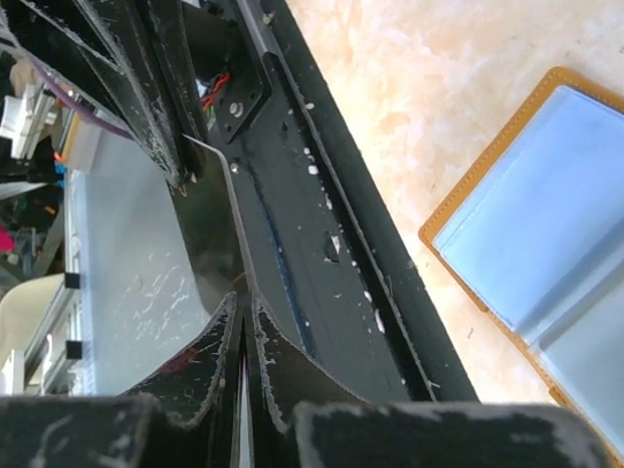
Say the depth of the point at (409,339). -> 28.5cm
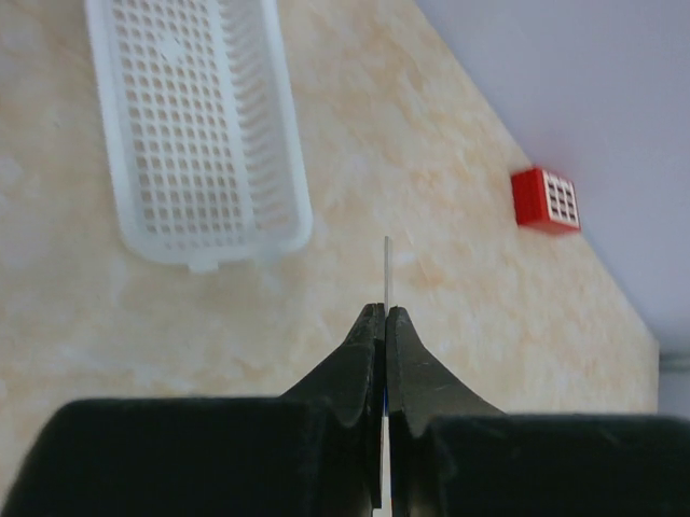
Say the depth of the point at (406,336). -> 11.1cm
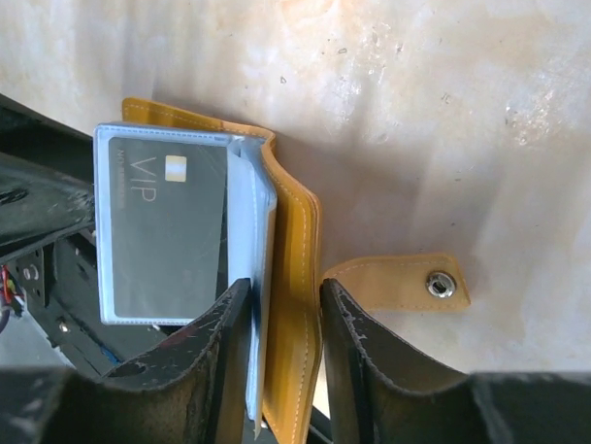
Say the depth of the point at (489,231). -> 13.1cm
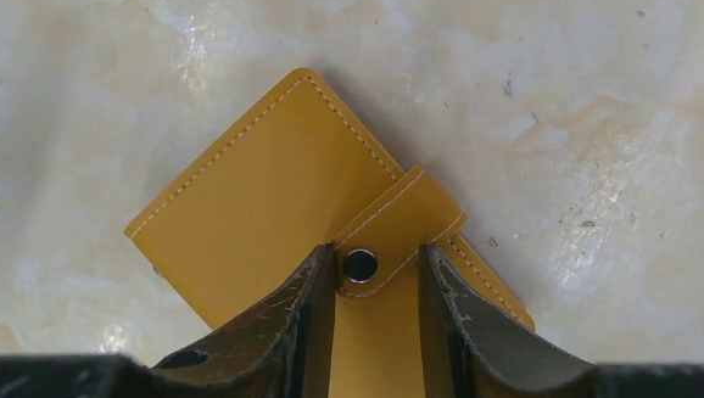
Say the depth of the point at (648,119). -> 14.2cm
